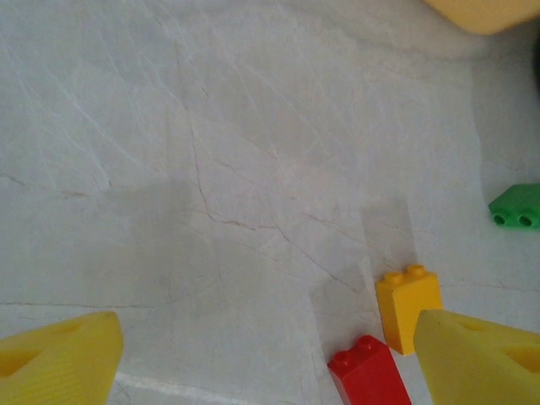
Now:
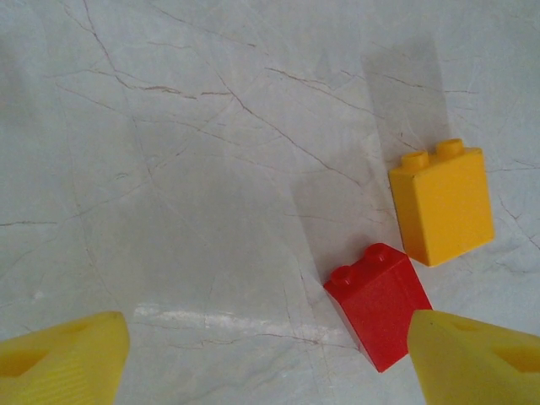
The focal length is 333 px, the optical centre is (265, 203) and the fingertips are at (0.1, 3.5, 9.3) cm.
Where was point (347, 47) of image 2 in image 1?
[351, 201]
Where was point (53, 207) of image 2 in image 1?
[154, 297]
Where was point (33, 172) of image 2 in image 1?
[146, 272]
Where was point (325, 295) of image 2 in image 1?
[328, 373]
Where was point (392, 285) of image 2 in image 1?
[377, 368]
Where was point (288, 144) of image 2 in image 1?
[310, 262]
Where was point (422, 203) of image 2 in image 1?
[398, 309]
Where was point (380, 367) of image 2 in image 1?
out of view
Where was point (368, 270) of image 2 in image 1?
[360, 355]
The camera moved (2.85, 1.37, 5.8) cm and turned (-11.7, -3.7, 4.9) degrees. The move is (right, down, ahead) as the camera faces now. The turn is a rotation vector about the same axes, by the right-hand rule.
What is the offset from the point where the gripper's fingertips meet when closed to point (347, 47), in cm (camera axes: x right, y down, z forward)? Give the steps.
Same point in image 1: (351, 201)
Lens distortion: small
With the camera's turn undone = (351, 201) rotated by (11.7, 3.7, -4.9) degrees = (373, 123)
Shift in y = 123 - 47 = 76 px
Pixels from centre = 123 - 203 = -80 px
Depth = (focal length * move down - pixels from centre * move ahead) / shift = (333 * 1.37 - (-80) * 5.8) / 76 = (456.21 - (-464)) / 76 = 920.21 / 76 = 12.1 cm
Right of the camera = (x - centre x) * depth / focal length = (347 - 265) * 12.1 / 333 = 3.0 cm
Down from the camera = (y - centre y) * depth / focal length = (47 - 203) * 12.1 / 333 = -5.7 cm
From the fingertips = (right, down, depth) - fingertips = (3.0, -5.7, 12.1) - (0.1, 3.5, 9.3) = (2.9, -9.2, 2.8) cm
Between the fingers? no
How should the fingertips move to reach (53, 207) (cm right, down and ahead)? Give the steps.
Same point in image 1: (154, 297)
Lens distortion: small
With the camera's turn undone = (154, 297) rotated by (11.7, 3.7, -4.9) degrees = (186, 233)
Shift in x = 186 - 53 = 133 px
Pixels from centre = 186 - 265 = -79 px
Depth = (focal length * move right - pixels from centre * move ahead) / shift = (333 * 2.85 - (-79) * 5.8) / 133 = (949.05 - (-458.2)) / 133 = 1407.25 / 133 = 10.6 cm
Right of the camera = (x - centre x) * depth / focal length = (53 - 265) * 10.6 / 333 = -6.7 cm
Down from the camera = (y - centre y) * depth / focal length = (207 - 203) * 10.6 / 333 = 0.1 cm
From the fingertips = (right, down, depth) - fingertips = (-6.7, 0.1, 10.6) - (0.1, 3.5, 9.3) = (-6.8, -3.4, 1.3) cm
Between the fingers? no
